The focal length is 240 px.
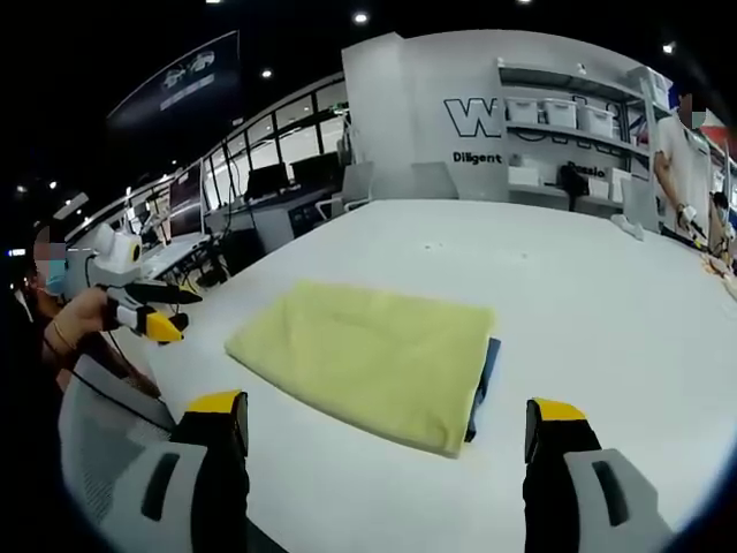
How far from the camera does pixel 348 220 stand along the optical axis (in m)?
0.914

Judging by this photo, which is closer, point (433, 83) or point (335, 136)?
point (433, 83)

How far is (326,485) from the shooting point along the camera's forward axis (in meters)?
0.158

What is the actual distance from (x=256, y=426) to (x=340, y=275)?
34.3 cm

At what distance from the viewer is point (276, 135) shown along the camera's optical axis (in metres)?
3.423

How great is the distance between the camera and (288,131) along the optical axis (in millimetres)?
3311

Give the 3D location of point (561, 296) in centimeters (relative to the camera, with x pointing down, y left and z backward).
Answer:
(1.3, -30.5, -33.2)

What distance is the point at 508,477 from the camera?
138mm

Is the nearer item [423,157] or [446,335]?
[446,335]

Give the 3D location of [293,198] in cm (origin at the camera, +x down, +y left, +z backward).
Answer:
(-88.2, 86.7, -214.6)

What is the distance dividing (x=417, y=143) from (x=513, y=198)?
1170mm

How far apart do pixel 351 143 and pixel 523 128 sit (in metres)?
1.723

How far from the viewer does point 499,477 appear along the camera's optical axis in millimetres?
141

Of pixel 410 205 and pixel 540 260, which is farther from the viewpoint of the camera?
pixel 410 205

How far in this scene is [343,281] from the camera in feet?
1.569

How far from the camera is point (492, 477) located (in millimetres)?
143

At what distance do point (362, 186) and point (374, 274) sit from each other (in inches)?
73.68
